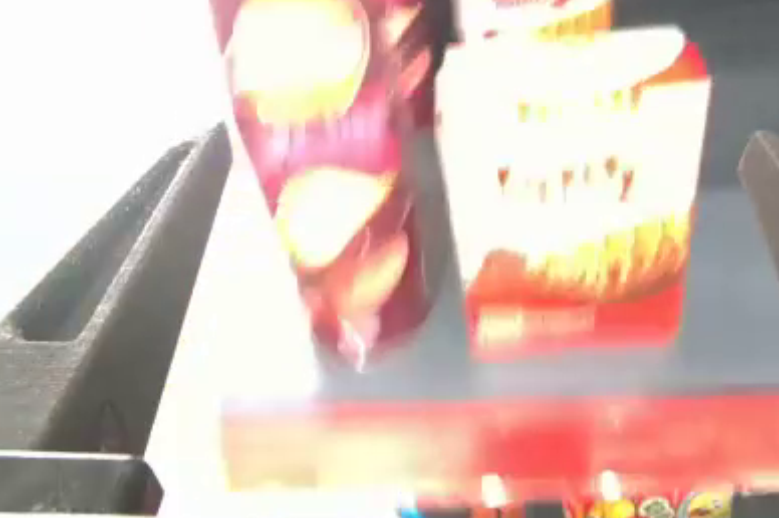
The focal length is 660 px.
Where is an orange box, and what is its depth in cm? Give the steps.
Pixel: (569, 111)
Edges: (448, 200), (696, 180)
Span in the image = √((696 - 448)² + (200 - 180)²) = 249 px
Physical span ≈ 9.6 cm
Depth = focal length · physical span / span in the image = 660 · 9.6 / 249 = 25.4 cm
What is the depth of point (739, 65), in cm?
51.1
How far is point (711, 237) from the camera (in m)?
0.36
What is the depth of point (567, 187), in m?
0.26
